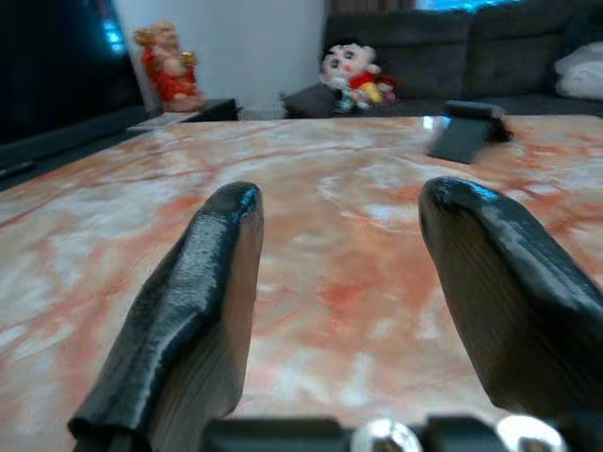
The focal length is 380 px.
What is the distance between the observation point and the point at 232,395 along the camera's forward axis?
2.81 inches

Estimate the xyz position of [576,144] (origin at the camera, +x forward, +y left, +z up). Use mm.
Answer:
(498, -359, 99)

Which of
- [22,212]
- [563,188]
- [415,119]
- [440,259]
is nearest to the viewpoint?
[440,259]

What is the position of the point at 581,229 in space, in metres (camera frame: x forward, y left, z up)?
(0.326, -0.240, -0.008)

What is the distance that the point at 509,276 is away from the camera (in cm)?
6.2

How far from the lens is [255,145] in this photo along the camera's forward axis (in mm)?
665

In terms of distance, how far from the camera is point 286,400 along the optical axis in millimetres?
213

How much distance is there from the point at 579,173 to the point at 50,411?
523 mm

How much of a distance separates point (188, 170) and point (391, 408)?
1.549 feet

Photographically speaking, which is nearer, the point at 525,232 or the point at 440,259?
the point at 525,232

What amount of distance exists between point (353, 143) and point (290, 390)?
0.451 metres

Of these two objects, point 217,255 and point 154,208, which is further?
point 154,208

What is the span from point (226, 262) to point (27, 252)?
44.4 centimetres

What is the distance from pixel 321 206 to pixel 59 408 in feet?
0.931

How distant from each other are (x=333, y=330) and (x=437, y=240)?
0.591 feet

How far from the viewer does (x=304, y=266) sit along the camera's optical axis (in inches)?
12.75

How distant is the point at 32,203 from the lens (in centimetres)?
54.6

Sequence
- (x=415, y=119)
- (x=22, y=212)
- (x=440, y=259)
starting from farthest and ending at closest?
(x=415, y=119) > (x=22, y=212) > (x=440, y=259)

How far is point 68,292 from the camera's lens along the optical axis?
1.091 ft

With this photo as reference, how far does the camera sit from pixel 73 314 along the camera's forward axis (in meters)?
0.304

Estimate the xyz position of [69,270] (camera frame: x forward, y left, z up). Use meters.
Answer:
(0.364, 0.221, -0.048)

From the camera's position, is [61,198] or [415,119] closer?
[61,198]

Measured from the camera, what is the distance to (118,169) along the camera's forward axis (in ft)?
2.114
